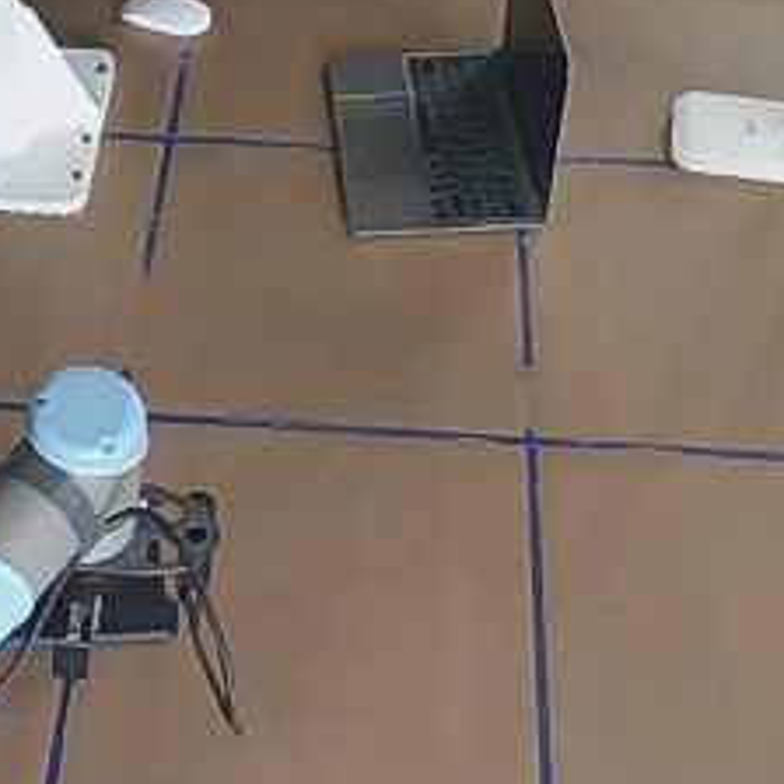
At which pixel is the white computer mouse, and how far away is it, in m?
(145, 8), 1.586 m
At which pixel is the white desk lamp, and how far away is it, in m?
(715, 134), 1.452 m
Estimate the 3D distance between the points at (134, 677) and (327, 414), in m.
0.327
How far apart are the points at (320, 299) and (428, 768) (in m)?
0.517
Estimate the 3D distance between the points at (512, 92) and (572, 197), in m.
0.174
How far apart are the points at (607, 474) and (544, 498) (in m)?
0.068
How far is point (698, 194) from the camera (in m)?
1.437
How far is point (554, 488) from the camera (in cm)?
121.0
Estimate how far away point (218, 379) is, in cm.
127.6
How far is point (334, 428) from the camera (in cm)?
124.5
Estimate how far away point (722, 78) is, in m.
1.554
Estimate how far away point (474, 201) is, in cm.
141.6
